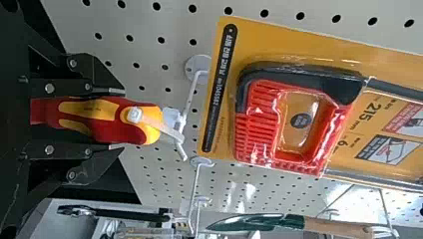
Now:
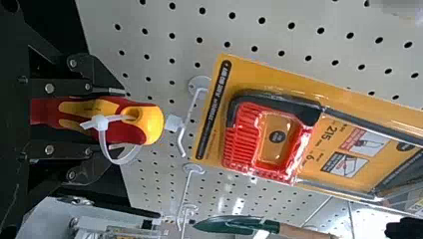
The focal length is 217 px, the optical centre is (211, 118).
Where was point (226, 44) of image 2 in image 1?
[227, 10]
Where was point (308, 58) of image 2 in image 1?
[336, 18]
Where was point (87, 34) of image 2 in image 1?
[51, 15]
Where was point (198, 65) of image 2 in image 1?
[193, 42]
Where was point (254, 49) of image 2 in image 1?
[264, 14]
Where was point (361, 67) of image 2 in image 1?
[409, 23]
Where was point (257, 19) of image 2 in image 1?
out of view
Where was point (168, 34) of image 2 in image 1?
[151, 5]
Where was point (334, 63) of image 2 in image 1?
[372, 21]
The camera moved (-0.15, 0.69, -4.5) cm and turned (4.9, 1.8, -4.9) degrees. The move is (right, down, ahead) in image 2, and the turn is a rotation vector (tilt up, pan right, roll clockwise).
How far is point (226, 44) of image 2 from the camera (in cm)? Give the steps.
In image 1: (227, 10)
Lens distortion: small
Corrected for the turn = (227, 10) rotated by (-4.9, -1.8, 4.9) degrees = (228, 34)
Parallax in y = 34 − 44 = -10 px
Pixels from centre = 34 − 118 = -84 px
Depth = (focal length × move down − pixels from centre × move ahead) / parallax = (217 × 0.69 − (-84) × (-4.5)) / (-10) = (149.73 − 378) / (-10) = -228.27 / (-10) = 22.8 cm
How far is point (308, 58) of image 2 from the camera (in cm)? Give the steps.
In image 1: (336, 18)
Lens distortion: small
Corrected for the turn = (336, 18) rotated by (-4.9, -1.8, 4.9) degrees = (330, 51)
Parallax in x = 330 − 308 = 22 px
Pixels from centre = 330 − 211 = 119 px
Depth = (focal length × move right − pixels from centre × move ahead) / parallax = (217 × (-0.15) − 119 × (-4.5)) / 22 = (-32.55 − (-535.5)) / 22 = 502.95 / 22 = 22.9 cm
